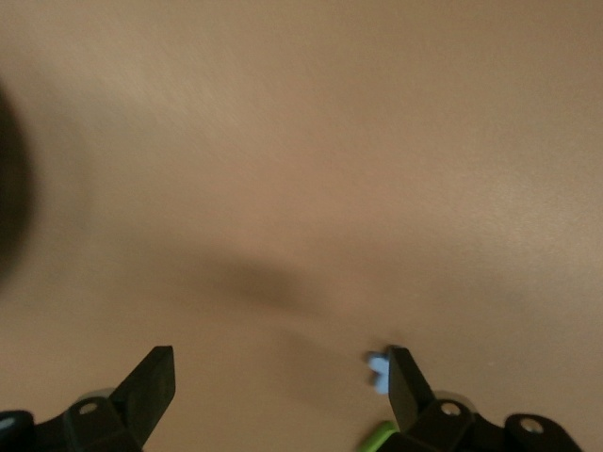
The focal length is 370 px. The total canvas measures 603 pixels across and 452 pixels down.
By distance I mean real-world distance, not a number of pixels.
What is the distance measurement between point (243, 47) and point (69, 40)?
99 millimetres

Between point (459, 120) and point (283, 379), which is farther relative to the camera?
point (283, 379)

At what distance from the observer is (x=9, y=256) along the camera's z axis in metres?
0.22

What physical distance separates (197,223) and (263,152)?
5.8 centimetres

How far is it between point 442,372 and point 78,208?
0.800 ft

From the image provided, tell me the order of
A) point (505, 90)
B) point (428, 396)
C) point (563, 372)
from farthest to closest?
point (563, 372)
point (505, 90)
point (428, 396)

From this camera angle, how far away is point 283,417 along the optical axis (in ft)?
0.76

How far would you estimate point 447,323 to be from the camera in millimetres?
221

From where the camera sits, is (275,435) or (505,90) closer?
(505,90)

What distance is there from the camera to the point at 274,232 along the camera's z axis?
0.710ft

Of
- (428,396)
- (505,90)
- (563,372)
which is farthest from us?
(563,372)

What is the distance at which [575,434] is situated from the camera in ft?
0.75

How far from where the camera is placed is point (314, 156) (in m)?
0.21

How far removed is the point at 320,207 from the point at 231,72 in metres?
0.09

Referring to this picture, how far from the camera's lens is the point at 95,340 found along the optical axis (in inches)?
9.04

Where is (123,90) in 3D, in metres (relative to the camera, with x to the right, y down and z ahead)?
(-0.104, -0.080, 0.208)

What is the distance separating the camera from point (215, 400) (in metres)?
0.23

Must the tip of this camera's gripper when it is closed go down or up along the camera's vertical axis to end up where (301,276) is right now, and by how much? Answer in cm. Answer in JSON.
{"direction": "up", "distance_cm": 3.4}

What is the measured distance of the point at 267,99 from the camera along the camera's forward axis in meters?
0.21

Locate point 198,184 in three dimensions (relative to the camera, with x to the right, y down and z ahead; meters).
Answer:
(-0.062, -0.027, 0.214)

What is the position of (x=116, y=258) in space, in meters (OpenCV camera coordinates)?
(-0.115, 0.017, 0.222)

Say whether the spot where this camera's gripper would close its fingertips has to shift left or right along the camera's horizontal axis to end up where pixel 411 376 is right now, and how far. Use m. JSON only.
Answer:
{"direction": "right", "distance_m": 0.047}

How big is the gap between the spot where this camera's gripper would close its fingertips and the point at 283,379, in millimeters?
72

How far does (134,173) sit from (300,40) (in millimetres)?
122

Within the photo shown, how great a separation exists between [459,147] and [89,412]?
0.678 feet

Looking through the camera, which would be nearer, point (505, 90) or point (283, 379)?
point (505, 90)

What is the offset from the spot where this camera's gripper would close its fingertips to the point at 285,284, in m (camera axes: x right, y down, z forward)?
(-0.001, -0.029, 0.056)
